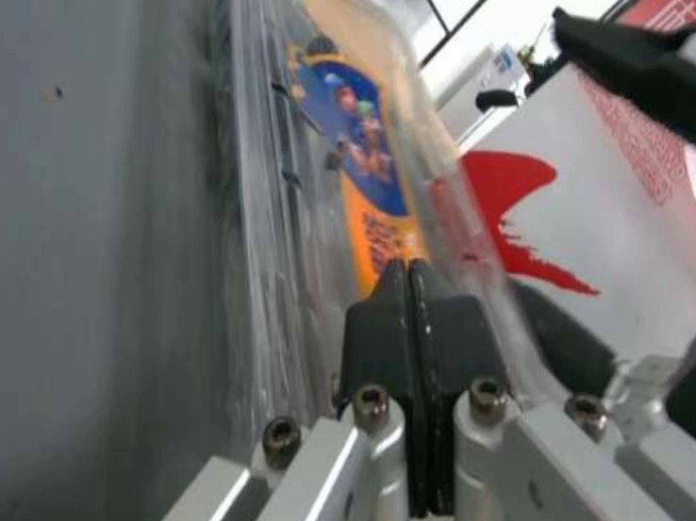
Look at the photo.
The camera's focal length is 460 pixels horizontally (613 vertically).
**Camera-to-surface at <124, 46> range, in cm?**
15.5 cm, roughly.

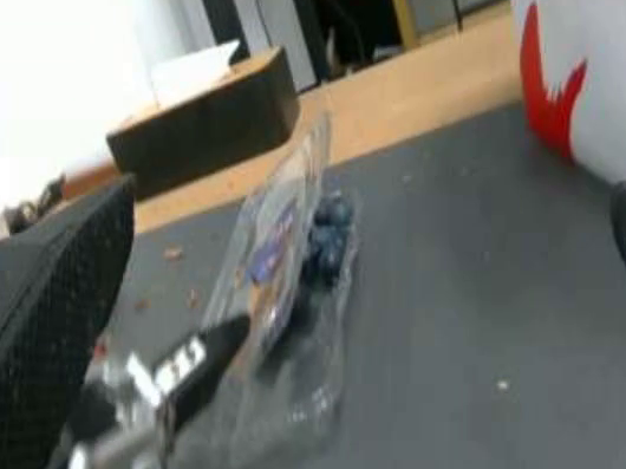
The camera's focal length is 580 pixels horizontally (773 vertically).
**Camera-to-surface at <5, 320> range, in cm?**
7.8 cm, roughly.

